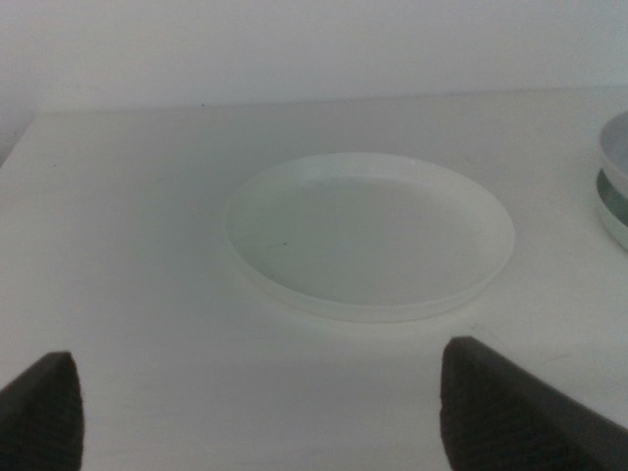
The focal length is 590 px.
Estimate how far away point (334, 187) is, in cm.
46.4
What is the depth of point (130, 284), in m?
0.38
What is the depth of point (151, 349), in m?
0.33
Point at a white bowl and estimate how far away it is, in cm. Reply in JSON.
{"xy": [372, 236], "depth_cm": 40.6}
